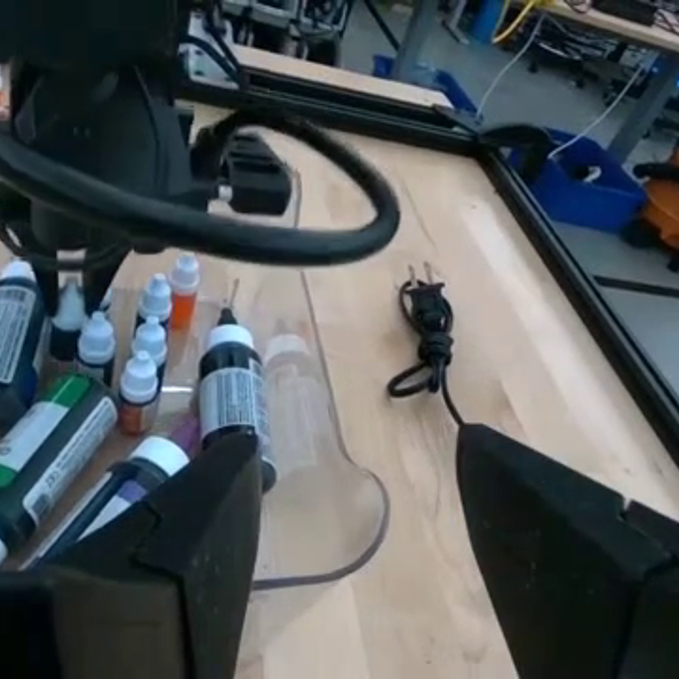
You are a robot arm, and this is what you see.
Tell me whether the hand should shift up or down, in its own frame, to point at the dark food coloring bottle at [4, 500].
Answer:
down
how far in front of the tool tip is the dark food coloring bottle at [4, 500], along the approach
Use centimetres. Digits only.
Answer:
9.9
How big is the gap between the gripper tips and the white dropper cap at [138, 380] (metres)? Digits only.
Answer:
0.200
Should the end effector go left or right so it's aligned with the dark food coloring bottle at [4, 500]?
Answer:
left
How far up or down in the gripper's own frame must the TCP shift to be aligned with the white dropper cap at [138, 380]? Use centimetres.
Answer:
down 6.1
